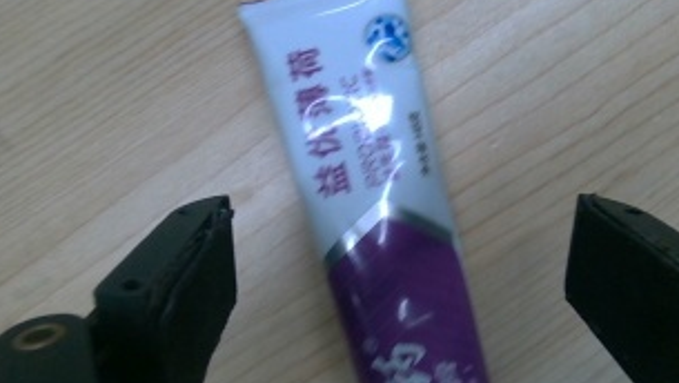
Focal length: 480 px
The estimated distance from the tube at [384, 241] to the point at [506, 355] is 0.05 metres.
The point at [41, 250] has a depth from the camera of 0.15 metres.
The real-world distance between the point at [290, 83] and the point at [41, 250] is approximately 0.09 metres.
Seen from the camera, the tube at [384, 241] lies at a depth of 0.12 metres.
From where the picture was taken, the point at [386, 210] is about 0.12 metres away.
